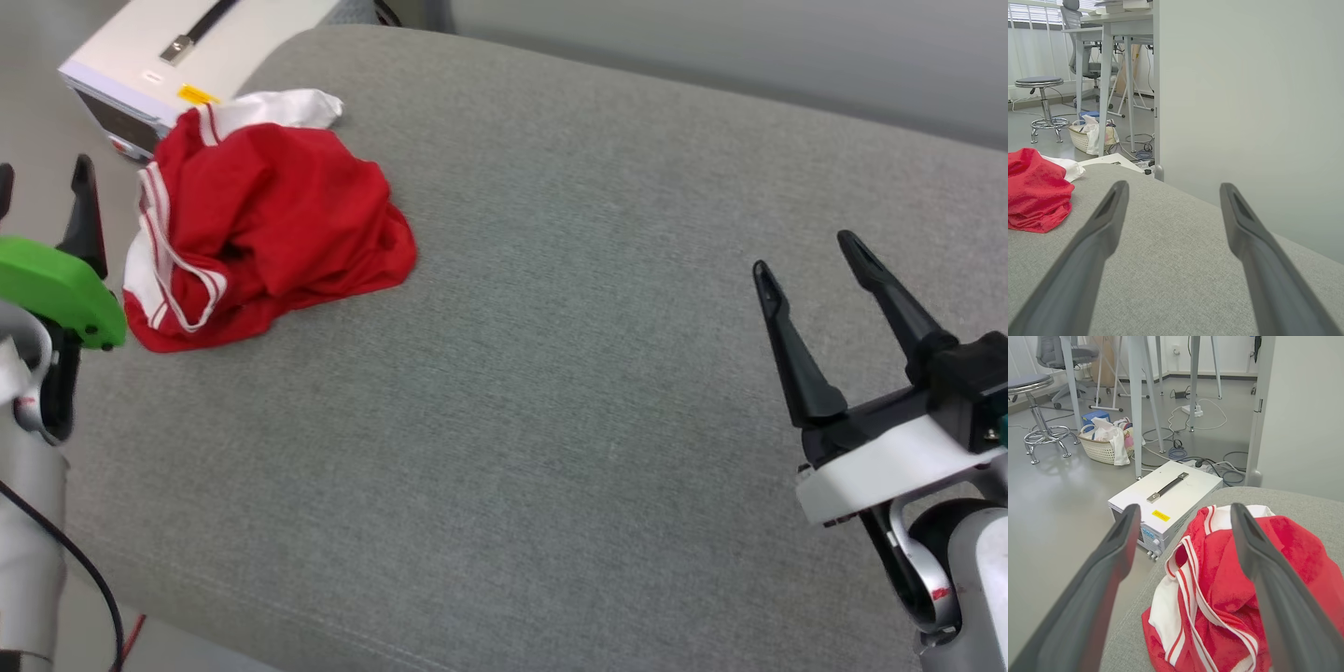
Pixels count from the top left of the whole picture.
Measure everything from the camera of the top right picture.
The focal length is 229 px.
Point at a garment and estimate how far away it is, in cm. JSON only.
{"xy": [1017, 196], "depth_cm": 35.0}
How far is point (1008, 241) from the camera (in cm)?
34.4
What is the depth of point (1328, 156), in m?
0.460
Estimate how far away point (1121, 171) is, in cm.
58.2
